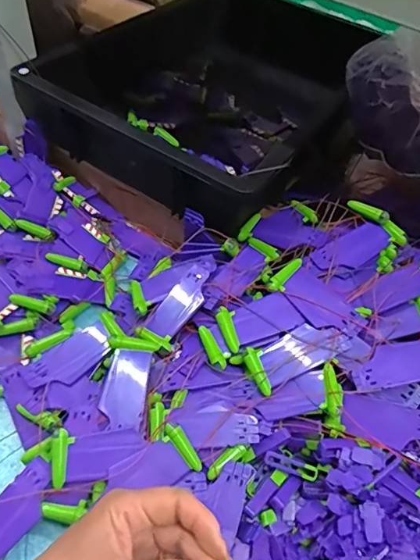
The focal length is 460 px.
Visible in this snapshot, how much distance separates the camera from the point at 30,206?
0.531 metres

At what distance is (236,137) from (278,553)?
18.42 inches

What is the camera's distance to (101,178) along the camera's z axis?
1.848ft

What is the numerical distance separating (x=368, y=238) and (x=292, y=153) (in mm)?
113

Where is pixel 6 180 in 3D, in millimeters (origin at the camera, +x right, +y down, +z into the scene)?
(-237, -116, 541)

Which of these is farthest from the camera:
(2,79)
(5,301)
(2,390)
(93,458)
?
(2,79)

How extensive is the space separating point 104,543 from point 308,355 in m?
0.215

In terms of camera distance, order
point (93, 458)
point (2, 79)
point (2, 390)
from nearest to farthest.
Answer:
point (93, 458) → point (2, 390) → point (2, 79)

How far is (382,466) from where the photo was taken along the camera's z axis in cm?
37.3

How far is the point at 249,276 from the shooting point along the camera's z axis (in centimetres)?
44.5

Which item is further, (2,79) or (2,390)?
(2,79)

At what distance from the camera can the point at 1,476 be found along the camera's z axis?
38.5 centimetres

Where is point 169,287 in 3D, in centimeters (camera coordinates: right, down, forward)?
(-4.0, 0.8, 45.6)

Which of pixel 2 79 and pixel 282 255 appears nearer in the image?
pixel 282 255

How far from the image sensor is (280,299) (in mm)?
423

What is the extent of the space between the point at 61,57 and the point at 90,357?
364mm

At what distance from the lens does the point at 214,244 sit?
1.590ft

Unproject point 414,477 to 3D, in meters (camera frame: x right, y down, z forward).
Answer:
(0.164, 0.159, 0.369)

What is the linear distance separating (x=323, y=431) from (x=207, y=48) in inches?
24.21

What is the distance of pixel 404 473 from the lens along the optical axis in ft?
1.232

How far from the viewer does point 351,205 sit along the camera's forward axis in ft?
1.511

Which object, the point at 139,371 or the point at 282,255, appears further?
the point at 282,255

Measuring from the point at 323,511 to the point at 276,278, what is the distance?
0.648ft
